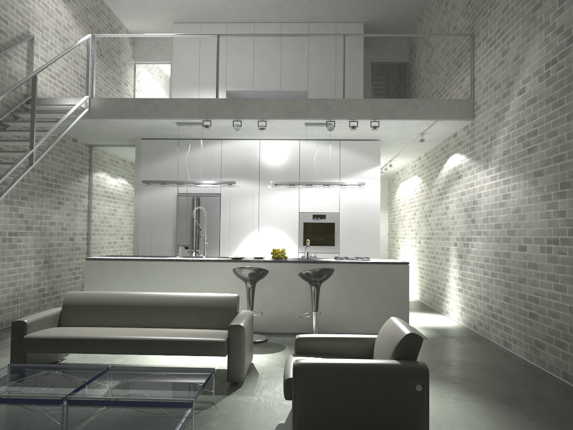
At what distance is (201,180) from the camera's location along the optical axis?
28.5ft

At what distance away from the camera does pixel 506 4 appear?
5984 mm

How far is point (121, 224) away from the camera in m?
9.37

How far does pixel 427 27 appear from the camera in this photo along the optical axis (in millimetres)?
9843

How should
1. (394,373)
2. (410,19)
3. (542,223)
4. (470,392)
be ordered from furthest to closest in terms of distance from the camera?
(410,19) > (542,223) > (470,392) > (394,373)

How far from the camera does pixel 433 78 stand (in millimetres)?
9325

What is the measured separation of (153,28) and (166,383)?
9795 millimetres

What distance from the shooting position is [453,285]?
798 cm

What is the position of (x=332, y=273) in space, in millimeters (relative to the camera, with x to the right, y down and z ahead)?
(574, 727, 6169)

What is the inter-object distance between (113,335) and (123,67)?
8.32 metres

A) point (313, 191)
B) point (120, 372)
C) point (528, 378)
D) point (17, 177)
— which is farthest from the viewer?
point (313, 191)

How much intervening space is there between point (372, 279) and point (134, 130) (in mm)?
4505

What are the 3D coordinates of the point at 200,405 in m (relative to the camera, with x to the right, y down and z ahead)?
(-0.67, 1.47, 3.84)

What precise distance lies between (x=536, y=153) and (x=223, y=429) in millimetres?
4104

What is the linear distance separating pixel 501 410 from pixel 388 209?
1064 cm

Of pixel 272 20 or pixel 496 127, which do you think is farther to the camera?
pixel 272 20

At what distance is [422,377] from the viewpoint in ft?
9.87

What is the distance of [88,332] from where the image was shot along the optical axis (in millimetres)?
4498

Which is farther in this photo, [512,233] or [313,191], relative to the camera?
[313,191]

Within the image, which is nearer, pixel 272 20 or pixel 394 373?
pixel 394 373

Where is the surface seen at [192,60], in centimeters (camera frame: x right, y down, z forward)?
(-208, -340, 1096)

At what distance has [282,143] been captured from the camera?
28.5 ft

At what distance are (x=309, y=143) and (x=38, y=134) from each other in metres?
4.25
